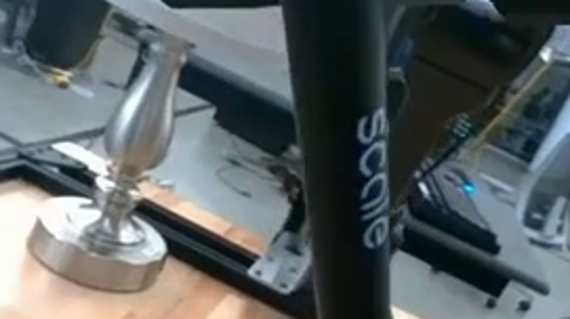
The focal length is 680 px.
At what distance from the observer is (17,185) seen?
0.735 m

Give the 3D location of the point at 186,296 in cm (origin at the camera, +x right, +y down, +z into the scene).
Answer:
(-9.7, 13.6, 66.3)

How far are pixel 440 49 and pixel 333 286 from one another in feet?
1.463

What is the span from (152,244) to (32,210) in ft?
0.442

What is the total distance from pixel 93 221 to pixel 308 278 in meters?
0.237

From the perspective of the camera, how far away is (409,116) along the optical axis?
0.536 metres

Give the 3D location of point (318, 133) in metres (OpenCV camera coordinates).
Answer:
(0.004, -0.003, 0.083)

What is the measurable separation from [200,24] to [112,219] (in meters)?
0.226

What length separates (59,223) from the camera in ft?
2.030

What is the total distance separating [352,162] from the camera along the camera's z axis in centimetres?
8.3

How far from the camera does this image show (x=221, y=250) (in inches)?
29.83

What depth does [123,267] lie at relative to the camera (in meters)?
0.607

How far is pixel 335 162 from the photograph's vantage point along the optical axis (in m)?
0.083

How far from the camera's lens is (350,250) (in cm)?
8.8

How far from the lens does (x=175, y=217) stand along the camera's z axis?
77.5 cm

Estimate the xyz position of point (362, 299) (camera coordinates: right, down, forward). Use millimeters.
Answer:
(11, 19, 90)
